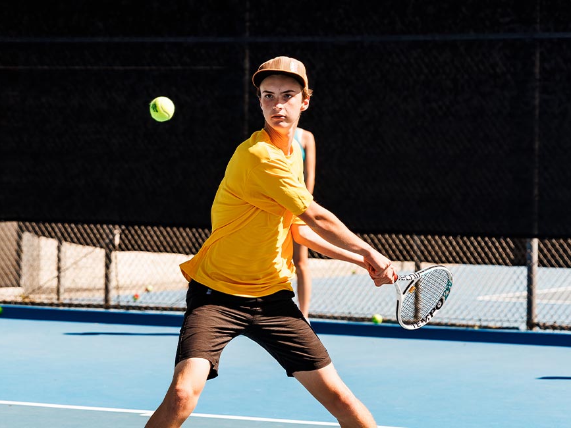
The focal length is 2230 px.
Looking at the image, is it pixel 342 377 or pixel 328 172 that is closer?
pixel 342 377

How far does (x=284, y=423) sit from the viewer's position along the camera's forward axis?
11047mm

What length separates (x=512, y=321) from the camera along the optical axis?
1896 centimetres

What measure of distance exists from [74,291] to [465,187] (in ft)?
25.6

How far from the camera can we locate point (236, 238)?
310 inches

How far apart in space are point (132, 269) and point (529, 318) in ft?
34.6

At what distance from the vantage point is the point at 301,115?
58.4ft

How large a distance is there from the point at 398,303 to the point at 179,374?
134 centimetres

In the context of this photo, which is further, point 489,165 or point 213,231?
point 489,165

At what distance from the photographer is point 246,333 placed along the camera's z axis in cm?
807

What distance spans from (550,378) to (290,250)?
6127 millimetres

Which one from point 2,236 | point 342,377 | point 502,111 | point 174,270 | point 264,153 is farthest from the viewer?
point 174,270

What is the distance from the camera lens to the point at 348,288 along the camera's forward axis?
91.8 ft

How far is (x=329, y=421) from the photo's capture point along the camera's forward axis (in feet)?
36.6

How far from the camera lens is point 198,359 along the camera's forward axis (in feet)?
24.3

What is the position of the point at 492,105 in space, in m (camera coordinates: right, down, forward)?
(1.58, -0.83, 17.01)

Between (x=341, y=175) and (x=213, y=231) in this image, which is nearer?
(x=213, y=231)

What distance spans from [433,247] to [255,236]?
16324mm

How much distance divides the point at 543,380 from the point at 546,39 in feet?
11.8

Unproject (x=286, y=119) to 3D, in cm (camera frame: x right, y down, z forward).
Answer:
(0, -33, 776)

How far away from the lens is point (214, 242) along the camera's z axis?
26.1 ft

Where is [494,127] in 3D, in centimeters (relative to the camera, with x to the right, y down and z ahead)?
(160, -66, 1706)

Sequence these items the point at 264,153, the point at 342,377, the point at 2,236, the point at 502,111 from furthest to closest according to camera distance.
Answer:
the point at 2,236 → the point at 502,111 → the point at 342,377 → the point at 264,153
